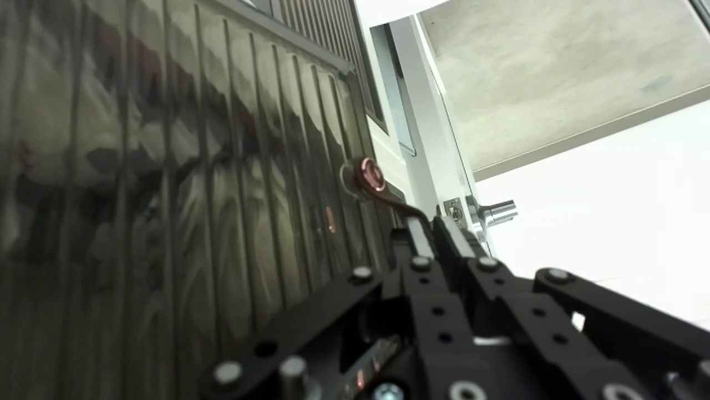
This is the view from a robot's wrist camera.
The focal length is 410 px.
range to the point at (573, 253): 2.92 metres
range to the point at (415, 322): 0.10 metres
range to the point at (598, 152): 3.04 metres
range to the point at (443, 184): 0.72 metres
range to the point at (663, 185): 2.70 metres
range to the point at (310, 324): 0.10 metres
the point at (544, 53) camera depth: 2.04 metres
